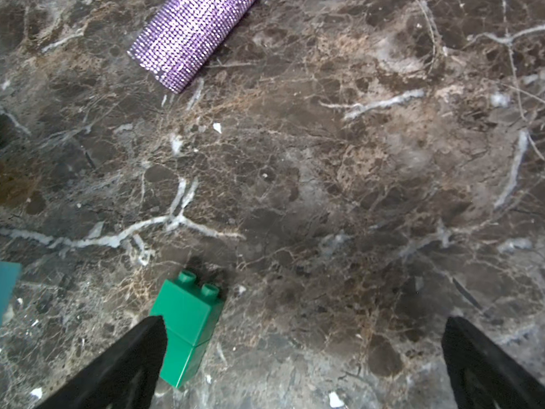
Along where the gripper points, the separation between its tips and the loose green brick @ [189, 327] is 3.2 cm.
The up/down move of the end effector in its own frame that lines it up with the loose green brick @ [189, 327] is 4.4 cm down.
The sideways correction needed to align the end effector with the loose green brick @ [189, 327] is 5.9 cm to the left.
